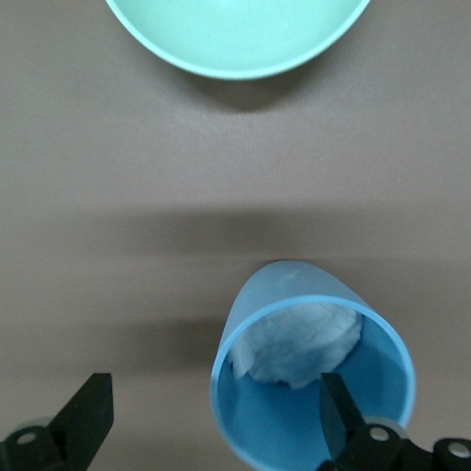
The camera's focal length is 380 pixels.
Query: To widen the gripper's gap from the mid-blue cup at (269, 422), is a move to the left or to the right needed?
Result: left
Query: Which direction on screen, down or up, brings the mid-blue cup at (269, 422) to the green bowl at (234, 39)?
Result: up
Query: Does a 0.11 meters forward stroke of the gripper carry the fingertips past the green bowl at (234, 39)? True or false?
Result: true
